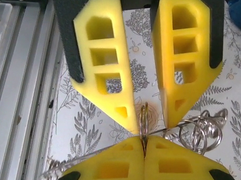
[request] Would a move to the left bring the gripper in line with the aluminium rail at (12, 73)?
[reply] Yep
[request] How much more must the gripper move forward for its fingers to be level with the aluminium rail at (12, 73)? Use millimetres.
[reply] 177
